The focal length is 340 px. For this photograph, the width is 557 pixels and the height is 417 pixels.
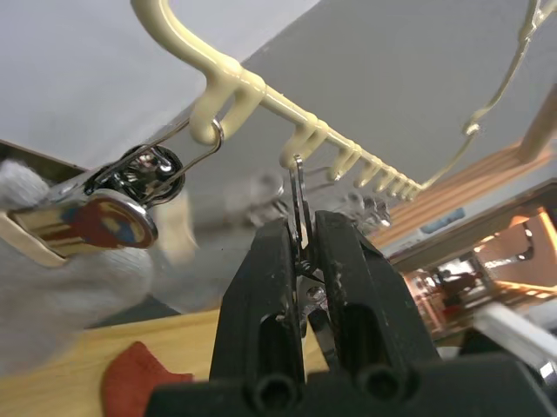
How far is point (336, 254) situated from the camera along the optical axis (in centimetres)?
7.5

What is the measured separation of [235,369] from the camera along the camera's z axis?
0.203ft

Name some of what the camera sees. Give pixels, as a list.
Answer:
- clip (301, 216)

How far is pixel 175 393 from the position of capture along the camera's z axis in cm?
5.3

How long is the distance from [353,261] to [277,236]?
24 millimetres

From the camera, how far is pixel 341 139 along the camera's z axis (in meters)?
0.152

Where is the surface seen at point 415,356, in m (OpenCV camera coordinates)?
(0.024, 0.027, 0.060)

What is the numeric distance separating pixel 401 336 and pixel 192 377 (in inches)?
17.25

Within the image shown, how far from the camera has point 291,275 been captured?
78mm

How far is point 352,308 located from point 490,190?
1.670 feet

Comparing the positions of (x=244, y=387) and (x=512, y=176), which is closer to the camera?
(x=244, y=387)

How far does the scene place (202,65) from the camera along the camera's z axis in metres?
0.087

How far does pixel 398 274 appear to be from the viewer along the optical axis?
7.5 cm

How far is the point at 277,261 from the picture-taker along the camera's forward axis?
0.256 feet

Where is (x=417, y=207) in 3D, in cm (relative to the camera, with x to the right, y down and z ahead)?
(20.6, -0.1, 51.3)

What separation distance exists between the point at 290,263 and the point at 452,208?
0.485 m

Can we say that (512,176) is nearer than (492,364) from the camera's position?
No
